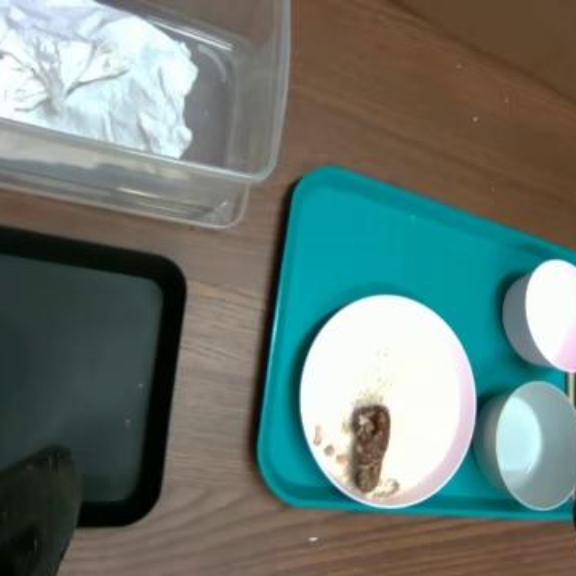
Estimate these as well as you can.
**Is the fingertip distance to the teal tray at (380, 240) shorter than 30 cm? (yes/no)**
No.

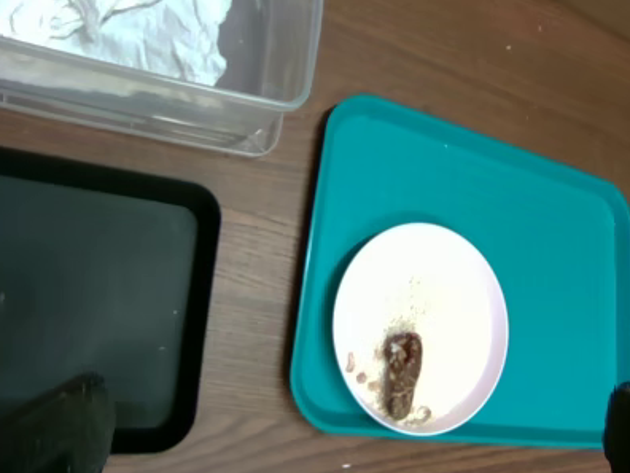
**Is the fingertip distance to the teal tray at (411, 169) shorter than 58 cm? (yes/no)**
Yes.

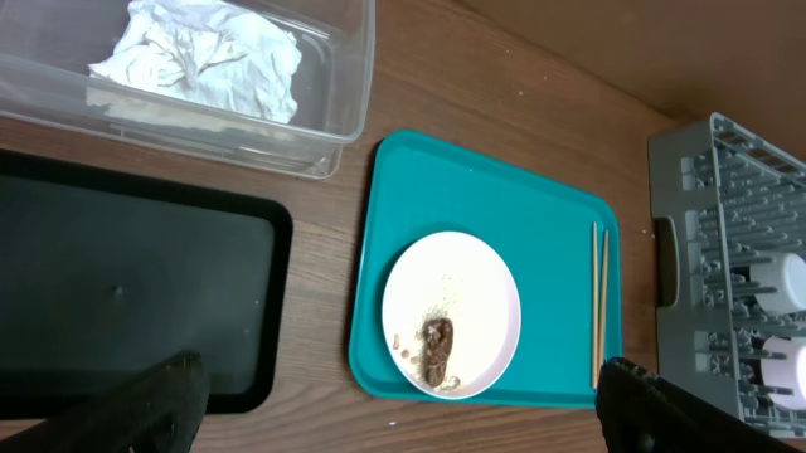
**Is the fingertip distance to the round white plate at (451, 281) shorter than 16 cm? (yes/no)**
No.

